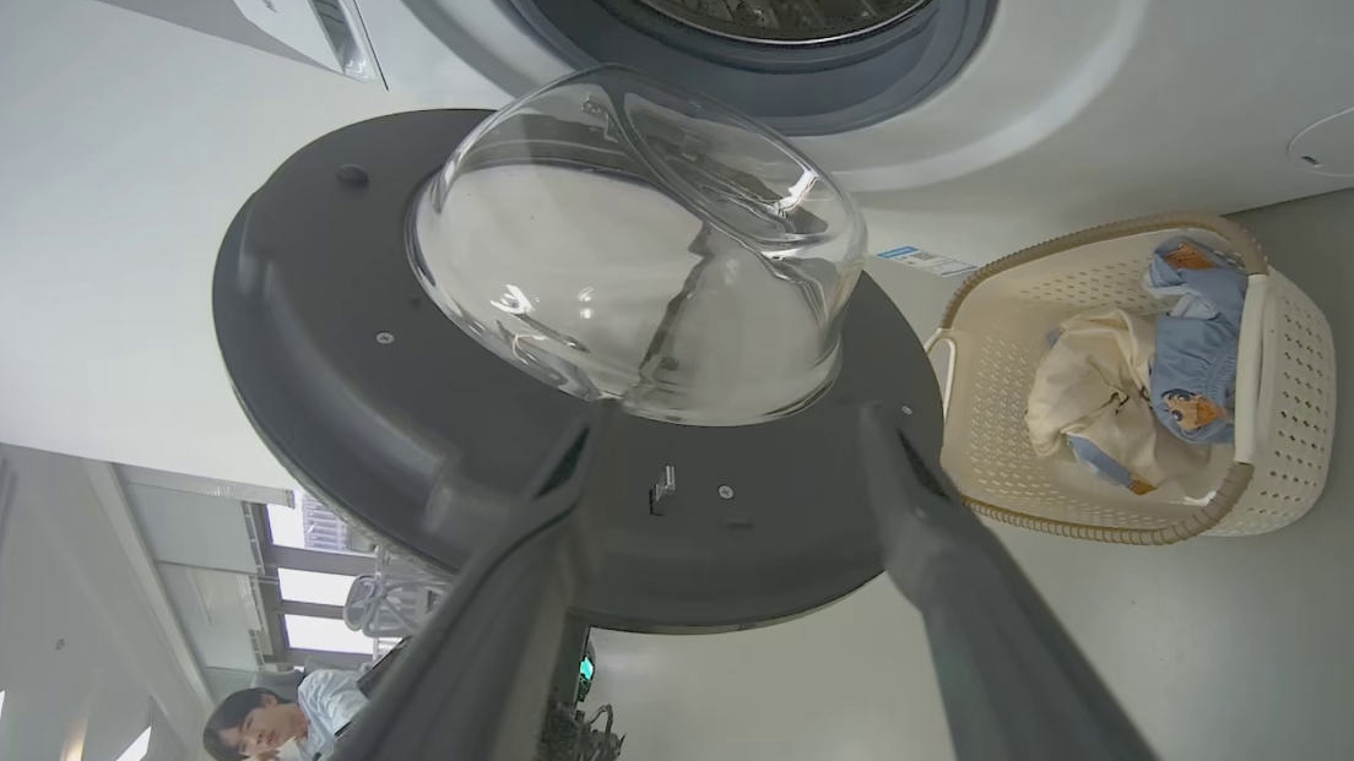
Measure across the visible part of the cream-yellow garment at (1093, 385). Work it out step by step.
Physical size: about 13.8 cm
Opposite edges: (1066, 323), (1141, 493)
Size in the image = sqrt((1141 - 1066)^2 + (493 - 323)^2) = 186 px
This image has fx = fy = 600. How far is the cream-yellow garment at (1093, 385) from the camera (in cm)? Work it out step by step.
Depth = focal length * physical size / size in the image = 600 * 13.8 / 186 = 44.5 cm
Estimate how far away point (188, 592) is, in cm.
335.2
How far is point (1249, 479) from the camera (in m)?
0.315
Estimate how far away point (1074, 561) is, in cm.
53.1
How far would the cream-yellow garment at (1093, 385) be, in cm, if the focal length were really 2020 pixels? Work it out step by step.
Depth = focal length * physical size / size in the image = 2020 * 13.8 / 186 = 149.9 cm
